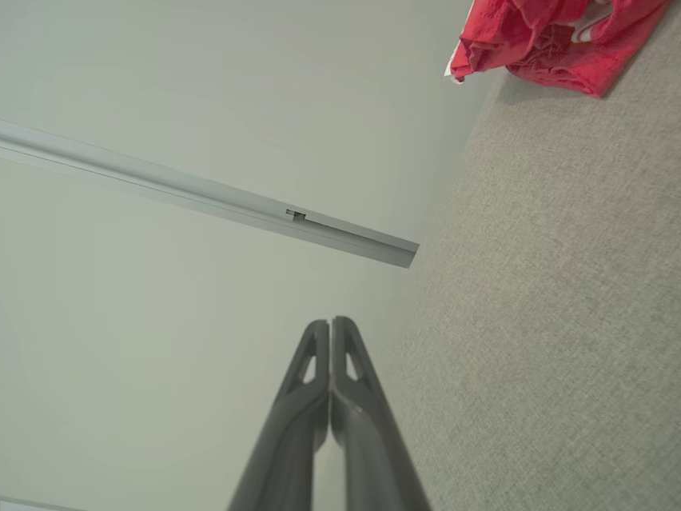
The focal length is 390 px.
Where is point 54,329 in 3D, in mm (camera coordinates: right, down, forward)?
(-588, 151, 766)

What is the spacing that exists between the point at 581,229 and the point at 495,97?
0.656 ft

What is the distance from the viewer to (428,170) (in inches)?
27.42

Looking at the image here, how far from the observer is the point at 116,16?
57.1cm

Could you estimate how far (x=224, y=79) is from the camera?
617 mm

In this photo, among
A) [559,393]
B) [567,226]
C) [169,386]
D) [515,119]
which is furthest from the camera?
[169,386]

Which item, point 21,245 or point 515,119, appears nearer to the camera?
point 515,119

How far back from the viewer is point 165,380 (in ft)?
2.722

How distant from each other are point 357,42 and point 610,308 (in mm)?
563

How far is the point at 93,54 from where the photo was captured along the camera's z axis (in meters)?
0.587

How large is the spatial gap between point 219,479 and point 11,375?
53.9 cm

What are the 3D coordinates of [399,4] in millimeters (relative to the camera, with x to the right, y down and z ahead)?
(83, -359, 598)

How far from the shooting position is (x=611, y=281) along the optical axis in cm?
17.4

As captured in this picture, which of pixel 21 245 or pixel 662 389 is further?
pixel 21 245

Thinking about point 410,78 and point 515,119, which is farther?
point 410,78

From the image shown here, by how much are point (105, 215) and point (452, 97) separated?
621 mm

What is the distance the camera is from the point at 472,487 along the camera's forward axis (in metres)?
0.208

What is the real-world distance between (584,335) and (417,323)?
0.593 feet

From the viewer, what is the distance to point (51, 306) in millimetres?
748

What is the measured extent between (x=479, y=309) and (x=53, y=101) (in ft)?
2.284

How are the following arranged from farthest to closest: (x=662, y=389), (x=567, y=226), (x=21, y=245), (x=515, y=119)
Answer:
(x=21, y=245)
(x=515, y=119)
(x=567, y=226)
(x=662, y=389)

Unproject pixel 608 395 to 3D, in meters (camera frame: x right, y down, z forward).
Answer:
(0.108, 0.056, 0.156)

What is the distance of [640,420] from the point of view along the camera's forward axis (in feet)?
0.464
